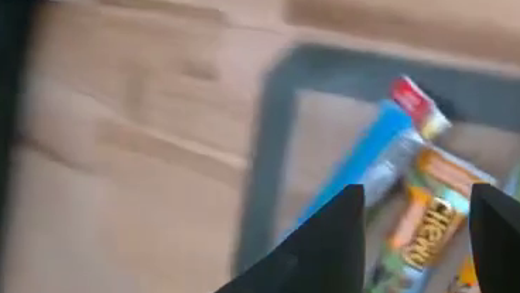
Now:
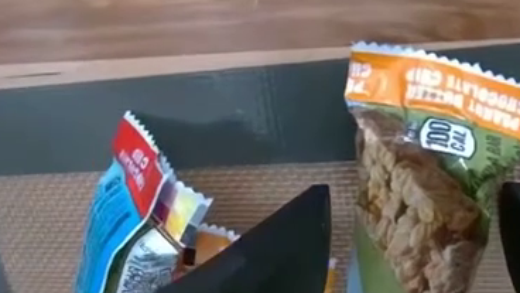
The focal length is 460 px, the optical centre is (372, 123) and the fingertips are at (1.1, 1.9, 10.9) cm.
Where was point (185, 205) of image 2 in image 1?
[437, 125]
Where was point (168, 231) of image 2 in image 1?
[423, 134]
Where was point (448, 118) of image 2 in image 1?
out of view
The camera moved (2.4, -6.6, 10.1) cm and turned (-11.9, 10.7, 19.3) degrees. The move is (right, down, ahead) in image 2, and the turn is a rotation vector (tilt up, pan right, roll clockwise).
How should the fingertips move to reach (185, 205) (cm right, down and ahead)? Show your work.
In image 1: (437, 125)
Lens distortion: small
With the camera's turn undone = (437, 125) rotated by (11.9, -10.7, -19.3) degrees = (333, 22)
Parallax in y = 22 - 205 = -183 px
Pixels from centre = 22 - 123 = -101 px
Depth = (focal length · move down - pixels from centre · move ahead) / parallax = (460 · (-6.6) - (-101) · 10.1) / (-183) = (-3036 - (-1020.1)) / (-183) = -2015.9 / (-183) = 11.0 cm
Right of the camera = (x - centre x) · depth / focal length = (185 - 372) · 11.0 / 460 = -4.5 cm
Down from the camera = (y - centre y) · depth / focal length = (205 - 123) · 11.0 / 460 = 2.0 cm
Offset = (right, down, depth) - fingertips = (-4.5, 2.0, 11.0) - (1.1, 1.9, 10.9) = (-5.6, 0.1, 0.1) cm
Is that point where the fingertips would close? no
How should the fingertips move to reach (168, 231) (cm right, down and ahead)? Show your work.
In image 1: (423, 134)
Lens distortion: small
With the camera's turn undone = (423, 134) rotated by (11.9, -10.7, -19.3) degrees = (323, 36)
Parallax in y = 36 - 231 = -195 px
Pixels from centre = 36 - 123 = -87 px
Depth = (focal length · move down - pixels from centre · move ahead) / parallax = (460 · (-6.6) - (-87) · 10.1) / (-195) = (-3036 - (-878.7)) / (-195) = -2157.3 / (-195) = 11.1 cm
Right of the camera = (x - centre x) · depth / focal length = (168 - 372) · 11.1 / 460 = -4.9 cm
Down from the camera = (y - centre y) · depth / focal length = (231 - 123) · 11.1 / 460 = 2.6 cm
Offset = (right, down, depth) - fingertips = (-4.9, 2.6, 11.1) - (1.1, 1.9, 10.9) = (-6.0, 0.7, 0.2) cm
Is that point where the fingertips would close? no
